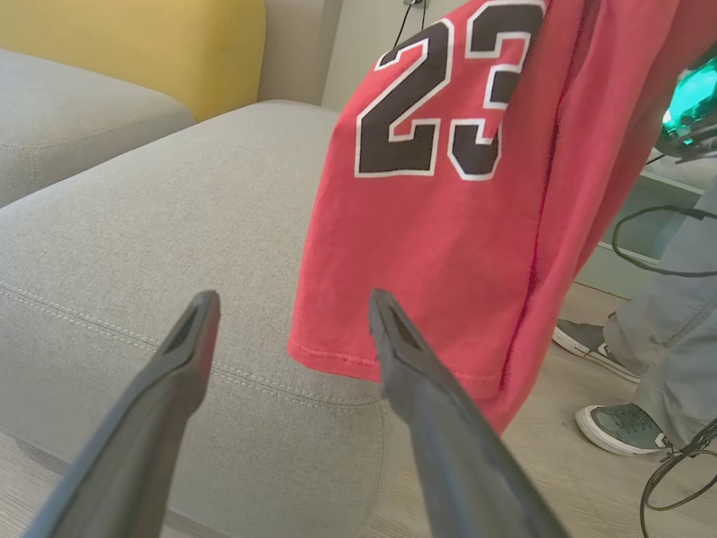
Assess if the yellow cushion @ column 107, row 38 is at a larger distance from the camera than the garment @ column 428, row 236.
Yes
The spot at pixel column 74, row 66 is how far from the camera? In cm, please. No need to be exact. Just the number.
95
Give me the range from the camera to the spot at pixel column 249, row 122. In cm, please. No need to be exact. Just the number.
83
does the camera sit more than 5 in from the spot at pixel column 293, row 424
Yes
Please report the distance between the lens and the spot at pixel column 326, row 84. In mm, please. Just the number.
1389
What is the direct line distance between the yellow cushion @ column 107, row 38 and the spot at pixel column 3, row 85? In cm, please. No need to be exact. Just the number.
34
